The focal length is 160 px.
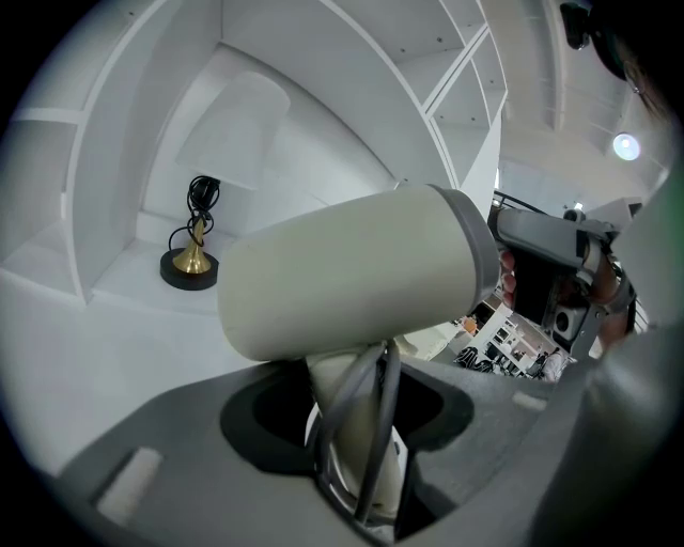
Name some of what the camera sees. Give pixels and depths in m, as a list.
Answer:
- barrel (353, 274): 0.069 m

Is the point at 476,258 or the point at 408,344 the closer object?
the point at 476,258

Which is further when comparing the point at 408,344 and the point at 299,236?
the point at 408,344

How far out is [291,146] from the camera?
335mm

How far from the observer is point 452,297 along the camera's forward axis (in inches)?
2.80

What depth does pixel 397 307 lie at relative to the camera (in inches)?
2.84

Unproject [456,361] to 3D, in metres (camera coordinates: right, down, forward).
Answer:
(1.879, 1.434, 2.173)

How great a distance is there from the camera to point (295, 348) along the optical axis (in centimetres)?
8.0

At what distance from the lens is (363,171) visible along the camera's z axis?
481mm

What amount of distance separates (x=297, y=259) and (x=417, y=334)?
46.67 inches

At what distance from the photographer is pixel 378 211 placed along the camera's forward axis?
0.244 feet

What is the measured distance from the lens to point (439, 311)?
7.5cm

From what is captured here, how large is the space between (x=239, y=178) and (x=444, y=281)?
28.2cm

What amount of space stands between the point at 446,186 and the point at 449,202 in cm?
44.6

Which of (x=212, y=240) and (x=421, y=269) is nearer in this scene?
(x=421, y=269)

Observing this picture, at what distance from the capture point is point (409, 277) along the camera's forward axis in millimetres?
68

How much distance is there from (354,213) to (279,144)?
41.7 centimetres

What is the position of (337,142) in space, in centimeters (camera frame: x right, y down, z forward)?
(-2.1, -38.5, 38.4)
